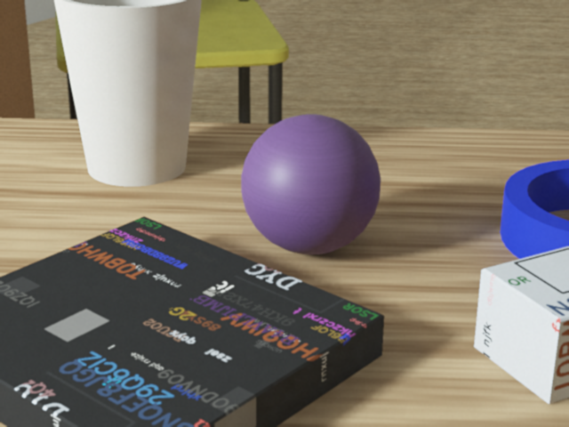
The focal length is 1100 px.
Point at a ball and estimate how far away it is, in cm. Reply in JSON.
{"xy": [310, 184], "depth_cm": 49.1}
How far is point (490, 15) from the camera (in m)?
4.154
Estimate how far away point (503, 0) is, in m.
4.373
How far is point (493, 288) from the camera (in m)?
0.435
